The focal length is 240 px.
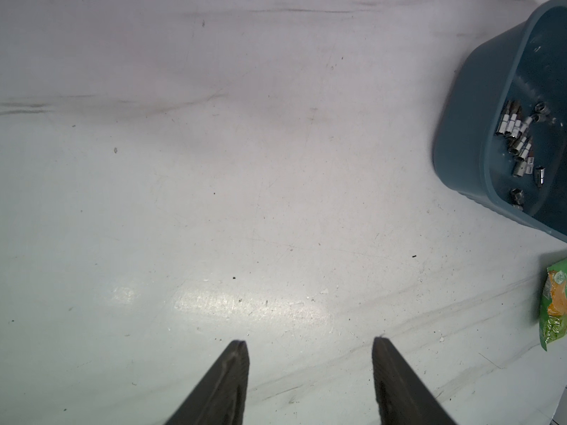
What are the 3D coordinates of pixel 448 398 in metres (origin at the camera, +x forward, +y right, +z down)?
(0.359, 0.259, 0.274)

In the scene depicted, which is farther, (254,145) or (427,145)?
(427,145)

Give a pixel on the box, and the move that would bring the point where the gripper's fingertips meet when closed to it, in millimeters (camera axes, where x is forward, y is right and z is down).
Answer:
(466, 147), offset (106, 156, -104)

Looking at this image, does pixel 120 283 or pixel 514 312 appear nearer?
pixel 120 283

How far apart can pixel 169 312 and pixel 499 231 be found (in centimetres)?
41.2

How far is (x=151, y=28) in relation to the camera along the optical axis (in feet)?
0.519

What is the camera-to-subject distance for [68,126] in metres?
0.157

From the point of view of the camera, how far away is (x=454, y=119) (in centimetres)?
22.2

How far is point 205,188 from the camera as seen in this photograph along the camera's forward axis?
0.188 m

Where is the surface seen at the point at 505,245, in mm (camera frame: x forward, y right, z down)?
(326, 323, 45)

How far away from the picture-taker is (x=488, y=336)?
358mm

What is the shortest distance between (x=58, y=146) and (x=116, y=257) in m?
0.075

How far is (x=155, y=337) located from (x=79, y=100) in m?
0.167

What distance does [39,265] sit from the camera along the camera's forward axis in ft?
0.548

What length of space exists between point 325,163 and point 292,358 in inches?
7.41

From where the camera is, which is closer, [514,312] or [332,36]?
[332,36]

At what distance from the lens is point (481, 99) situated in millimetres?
196

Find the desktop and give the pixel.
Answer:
(209, 184)

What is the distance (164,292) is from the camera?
0.639ft
